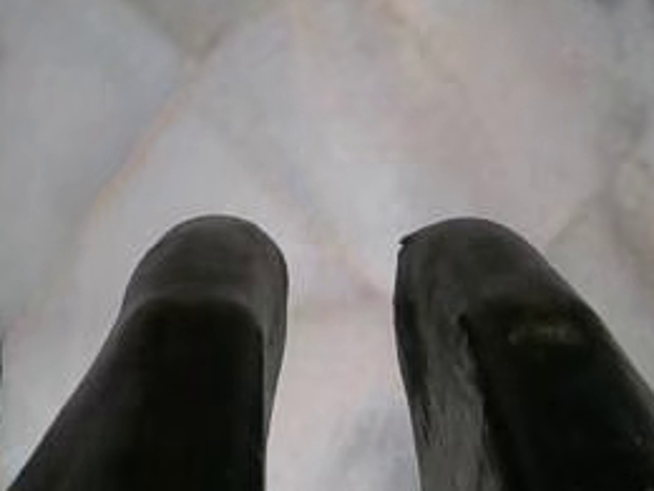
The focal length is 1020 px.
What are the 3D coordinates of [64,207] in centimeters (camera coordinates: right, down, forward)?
(-17.0, -2.3, 63.9)

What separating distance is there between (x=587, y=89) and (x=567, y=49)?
0.035m

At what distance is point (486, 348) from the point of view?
72mm

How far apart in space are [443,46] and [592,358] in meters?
0.673

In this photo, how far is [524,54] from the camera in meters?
0.747

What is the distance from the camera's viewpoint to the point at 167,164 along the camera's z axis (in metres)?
0.660

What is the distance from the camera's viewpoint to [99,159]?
2.114 feet

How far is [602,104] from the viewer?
30.53 inches

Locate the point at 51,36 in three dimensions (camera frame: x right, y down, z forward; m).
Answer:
(-0.176, -0.132, 0.628)

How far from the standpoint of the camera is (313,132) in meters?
0.694

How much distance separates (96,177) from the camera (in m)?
0.645

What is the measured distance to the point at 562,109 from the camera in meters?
0.763

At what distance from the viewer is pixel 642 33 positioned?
0.784 m

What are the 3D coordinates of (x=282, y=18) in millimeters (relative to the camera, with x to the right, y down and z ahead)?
(-32, -152, 680)
